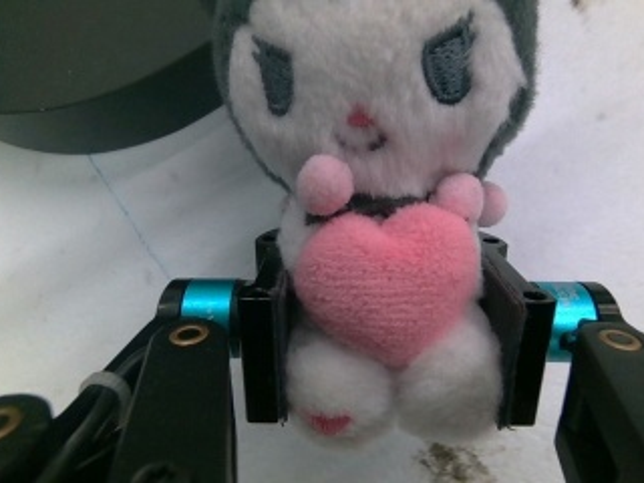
| farther target (point (327, 272), point (616, 69)) | Point (616, 69). |
| viewer distance to the plush toy located at (379, 172) | 65mm. |
| deeper object, point (451, 127) vs point (554, 238) | Point (554, 238). |
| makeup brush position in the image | Not in this picture. |
